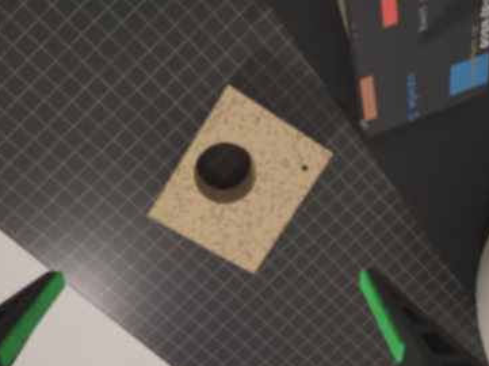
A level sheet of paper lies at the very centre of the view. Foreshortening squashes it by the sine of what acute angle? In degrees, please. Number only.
76
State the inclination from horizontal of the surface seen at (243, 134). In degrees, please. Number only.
0
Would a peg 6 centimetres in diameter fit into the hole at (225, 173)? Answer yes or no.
No
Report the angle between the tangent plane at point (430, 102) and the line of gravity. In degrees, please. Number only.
70
